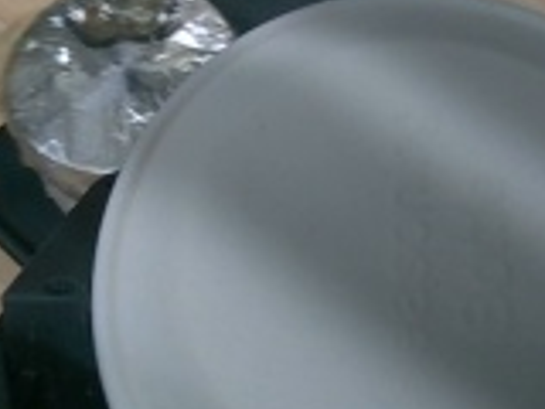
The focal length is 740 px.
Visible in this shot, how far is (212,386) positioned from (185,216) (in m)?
0.02

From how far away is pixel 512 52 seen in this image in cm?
7.7

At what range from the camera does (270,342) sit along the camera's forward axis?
0.225 ft

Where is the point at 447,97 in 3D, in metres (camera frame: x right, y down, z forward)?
(0.018, -0.011, 0.076)

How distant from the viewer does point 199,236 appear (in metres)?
0.07

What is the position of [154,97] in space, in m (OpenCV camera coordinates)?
(-0.028, -0.026, 0.177)

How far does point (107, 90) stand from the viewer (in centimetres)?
17.8

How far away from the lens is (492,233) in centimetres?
7.0

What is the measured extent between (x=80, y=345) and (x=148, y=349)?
10 mm

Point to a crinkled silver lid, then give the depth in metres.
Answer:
[107, 66], 0.180 metres

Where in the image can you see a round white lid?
(427, 274)

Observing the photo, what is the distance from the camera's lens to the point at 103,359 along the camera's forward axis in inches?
2.78

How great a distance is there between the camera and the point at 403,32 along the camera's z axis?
0.261ft

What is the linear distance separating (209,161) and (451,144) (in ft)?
0.08

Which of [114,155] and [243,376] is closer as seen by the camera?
[243,376]

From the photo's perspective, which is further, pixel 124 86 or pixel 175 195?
pixel 124 86

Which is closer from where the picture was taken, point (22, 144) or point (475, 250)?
point (475, 250)

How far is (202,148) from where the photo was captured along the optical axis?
0.08 metres
